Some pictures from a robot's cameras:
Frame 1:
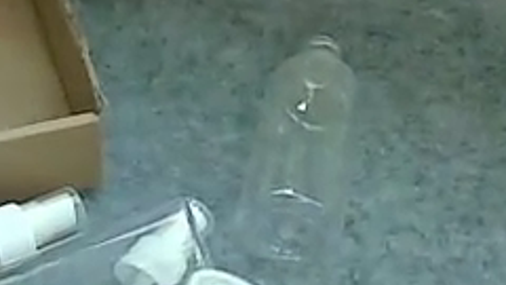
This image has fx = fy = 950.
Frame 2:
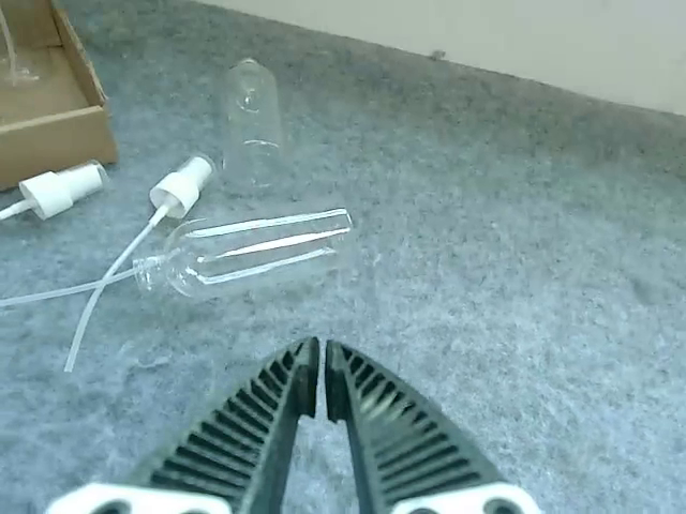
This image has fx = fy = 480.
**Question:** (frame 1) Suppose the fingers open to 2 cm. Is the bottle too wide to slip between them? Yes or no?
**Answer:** Yes

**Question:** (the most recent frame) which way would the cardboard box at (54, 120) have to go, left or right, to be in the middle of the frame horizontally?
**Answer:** Right

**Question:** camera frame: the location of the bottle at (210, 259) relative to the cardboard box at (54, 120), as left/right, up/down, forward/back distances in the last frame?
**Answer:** 8 cm right; 8 cm down; 1 cm forward

